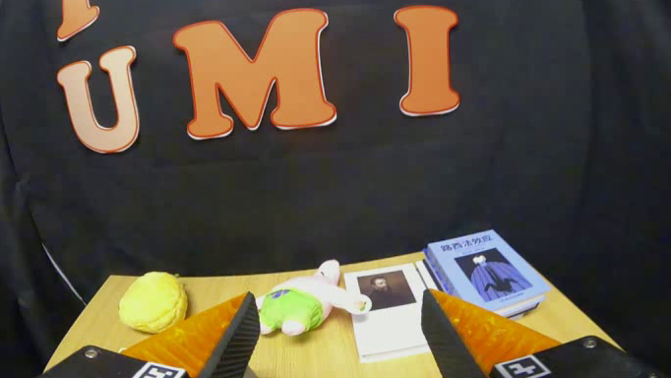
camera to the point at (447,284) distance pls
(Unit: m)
about 0.538 m
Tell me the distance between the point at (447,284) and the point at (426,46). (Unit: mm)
about 607 mm
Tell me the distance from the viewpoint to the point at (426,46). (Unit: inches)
about 26.8 in
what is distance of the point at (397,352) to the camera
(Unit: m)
about 0.456 m
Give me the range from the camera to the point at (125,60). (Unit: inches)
about 24.6 in
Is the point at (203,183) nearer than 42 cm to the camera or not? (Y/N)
N
